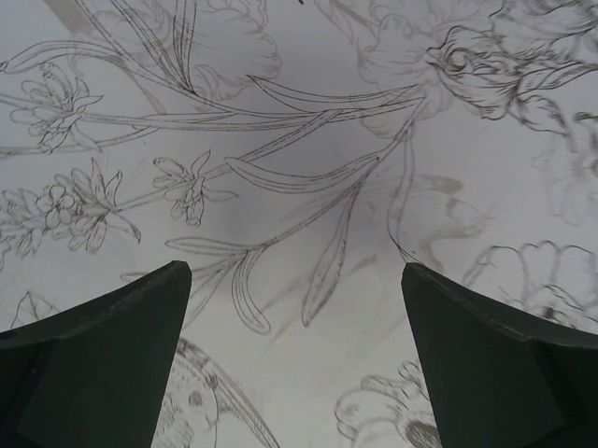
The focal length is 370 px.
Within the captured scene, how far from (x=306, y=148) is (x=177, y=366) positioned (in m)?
0.13

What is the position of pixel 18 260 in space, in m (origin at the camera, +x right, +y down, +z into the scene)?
(-0.146, 0.018, 0.188)

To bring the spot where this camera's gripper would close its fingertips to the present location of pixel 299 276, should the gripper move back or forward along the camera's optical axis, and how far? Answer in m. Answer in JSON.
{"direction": "forward", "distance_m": 0.042}

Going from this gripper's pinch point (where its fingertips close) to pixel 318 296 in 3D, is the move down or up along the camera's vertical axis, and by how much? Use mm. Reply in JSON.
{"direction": "down", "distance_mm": 19}

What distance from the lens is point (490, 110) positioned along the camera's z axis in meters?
0.19

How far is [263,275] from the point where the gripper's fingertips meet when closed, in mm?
44

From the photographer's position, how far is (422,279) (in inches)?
5.00

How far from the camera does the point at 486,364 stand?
0.277 ft

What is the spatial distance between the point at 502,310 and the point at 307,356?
12.0cm

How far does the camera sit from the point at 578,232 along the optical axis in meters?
0.19

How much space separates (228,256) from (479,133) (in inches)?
5.80

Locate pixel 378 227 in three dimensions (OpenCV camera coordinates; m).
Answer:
(0.042, 0.001, 0.192)

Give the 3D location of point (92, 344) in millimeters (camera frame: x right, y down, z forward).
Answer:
(-46, 27, 81)

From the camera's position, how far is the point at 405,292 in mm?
149

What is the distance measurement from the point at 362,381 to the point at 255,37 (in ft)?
0.62

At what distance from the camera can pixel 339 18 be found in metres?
0.19

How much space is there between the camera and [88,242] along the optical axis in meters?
0.19

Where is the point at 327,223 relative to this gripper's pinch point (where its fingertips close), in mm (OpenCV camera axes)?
(21, -19, 42)

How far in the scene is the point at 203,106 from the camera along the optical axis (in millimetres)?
189

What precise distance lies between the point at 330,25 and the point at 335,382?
187mm

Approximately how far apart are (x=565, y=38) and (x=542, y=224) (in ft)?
0.33

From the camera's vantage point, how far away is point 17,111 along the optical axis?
0.613 feet
